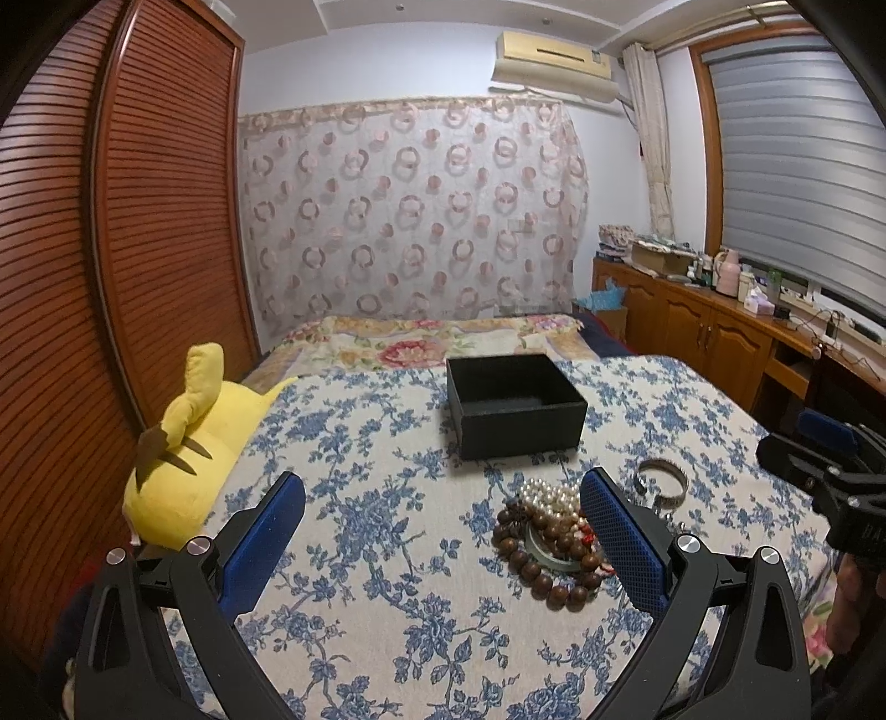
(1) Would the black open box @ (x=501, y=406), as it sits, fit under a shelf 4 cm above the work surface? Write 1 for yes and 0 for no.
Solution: 0
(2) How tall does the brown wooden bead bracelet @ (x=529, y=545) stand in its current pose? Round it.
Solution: ~2 cm.
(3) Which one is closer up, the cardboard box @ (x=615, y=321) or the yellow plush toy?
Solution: The yellow plush toy.
